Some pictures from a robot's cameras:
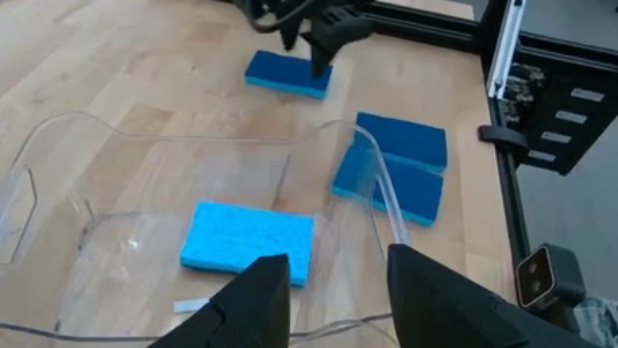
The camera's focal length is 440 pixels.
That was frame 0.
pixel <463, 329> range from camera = 6.7 cm
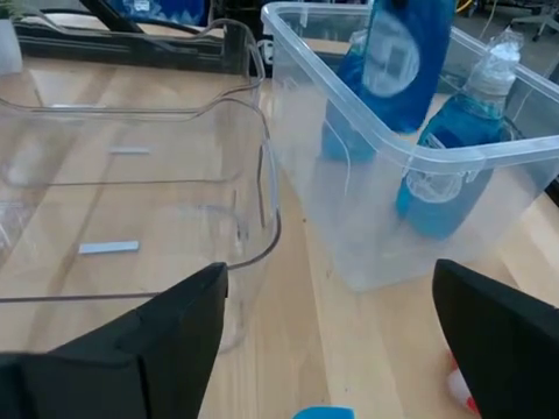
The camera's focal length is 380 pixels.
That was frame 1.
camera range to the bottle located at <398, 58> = 30.1 cm
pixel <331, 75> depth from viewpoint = 24.6 cm
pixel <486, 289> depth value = 8.1 cm
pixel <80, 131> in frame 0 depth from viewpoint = 45.6 cm
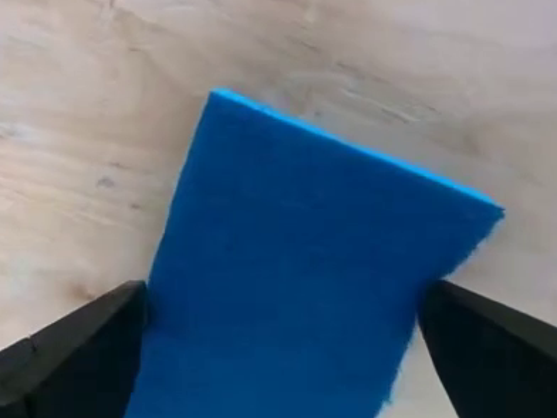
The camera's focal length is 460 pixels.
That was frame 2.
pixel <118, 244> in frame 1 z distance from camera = 30.7 cm
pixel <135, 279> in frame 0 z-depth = 35.0 cm
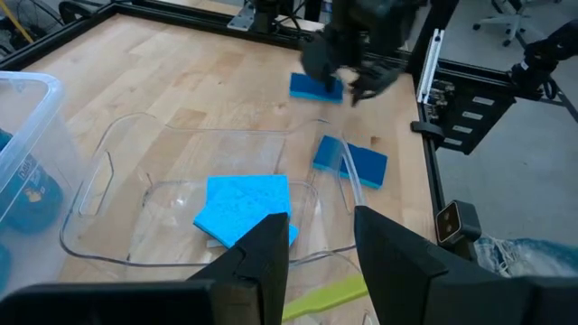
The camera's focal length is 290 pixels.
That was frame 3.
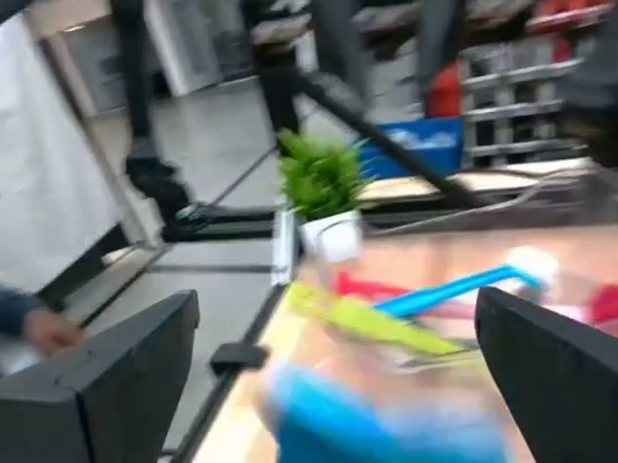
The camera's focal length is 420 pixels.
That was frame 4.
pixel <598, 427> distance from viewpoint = 6.9 cm
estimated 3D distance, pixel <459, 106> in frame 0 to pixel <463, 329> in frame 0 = 55.0 cm
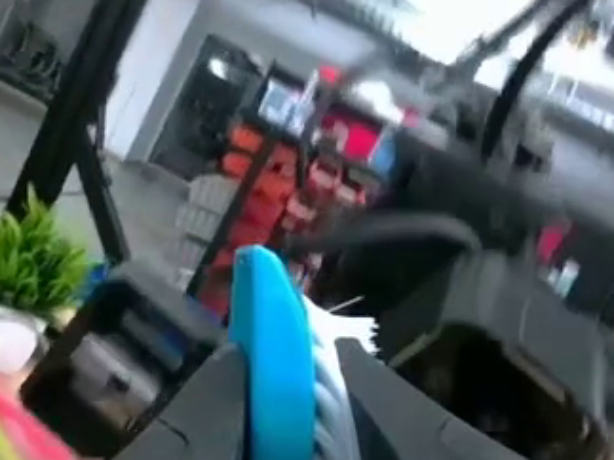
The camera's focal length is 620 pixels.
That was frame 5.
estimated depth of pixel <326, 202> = 226.2 cm
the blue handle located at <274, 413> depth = 8.0 cm
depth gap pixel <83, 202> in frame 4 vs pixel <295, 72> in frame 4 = 182.9 cm
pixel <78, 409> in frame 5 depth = 17.0 cm
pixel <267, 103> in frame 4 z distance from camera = 49.1 cm
